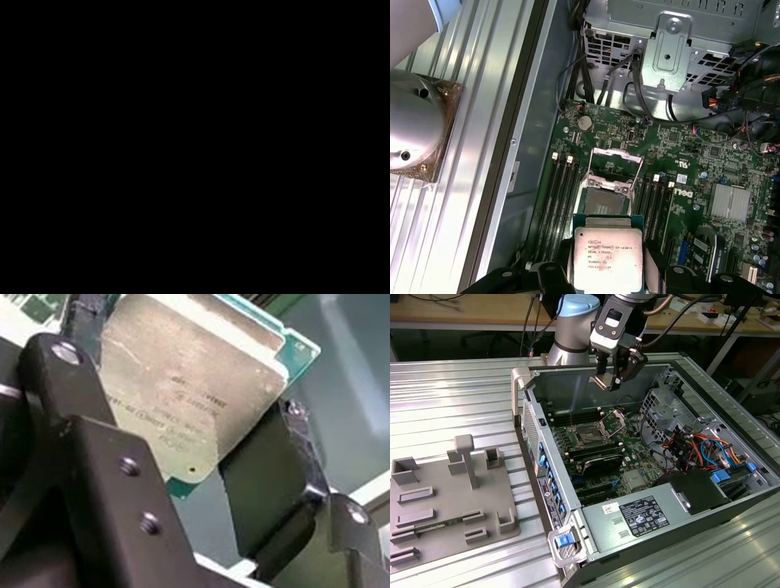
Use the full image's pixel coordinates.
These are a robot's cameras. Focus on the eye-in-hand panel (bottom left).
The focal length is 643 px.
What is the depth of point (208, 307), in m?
0.139
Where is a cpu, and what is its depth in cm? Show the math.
Position in the image: (192, 372)
Edge pixels: (109, 296), (252, 426)
Apparent span = sqrt((252 - 109)**2 + (426 - 296)**2) = 193 px
True span ~ 4.6 cm
Distance = focal length * true span / apparent span = 643 * 4.6 / 193 = 15.3 cm
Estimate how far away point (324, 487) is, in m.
0.135
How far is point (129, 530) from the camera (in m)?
0.080
